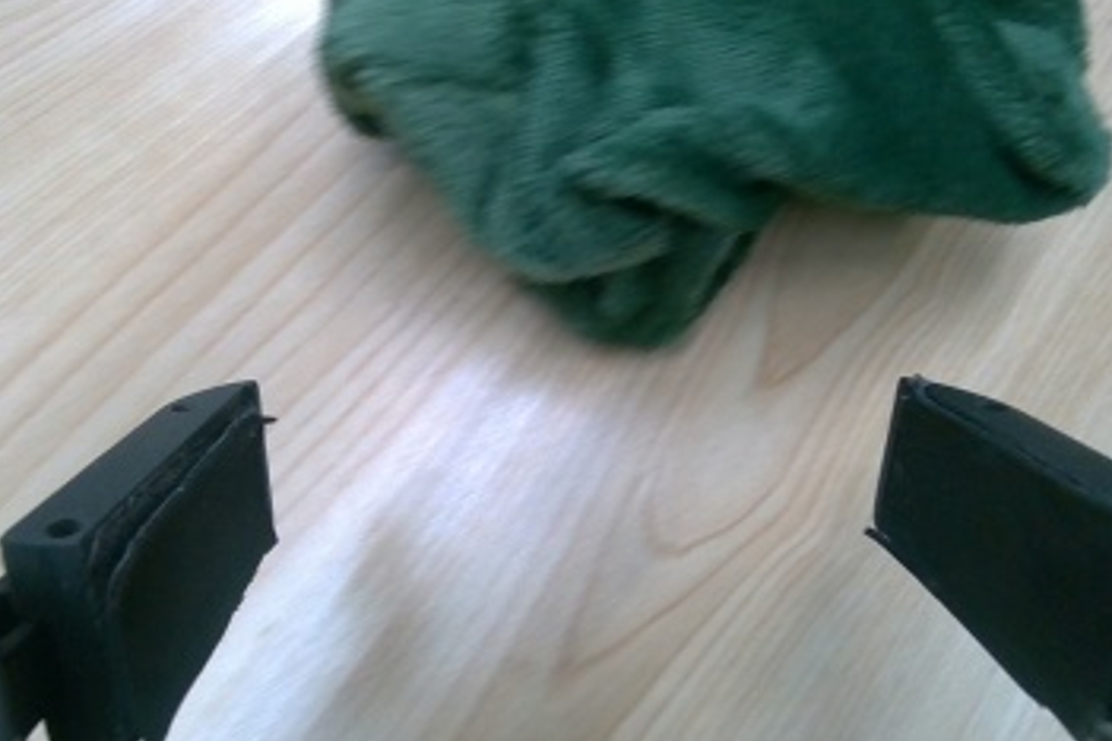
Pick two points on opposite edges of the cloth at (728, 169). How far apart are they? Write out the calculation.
Actual span ≈ 12.6 cm
Endpoints: (419, 169), (1110, 169)
Span in pixels = 1110 − 419 = 691 px
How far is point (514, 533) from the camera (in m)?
0.136
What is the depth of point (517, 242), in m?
0.121
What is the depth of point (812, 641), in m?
0.127
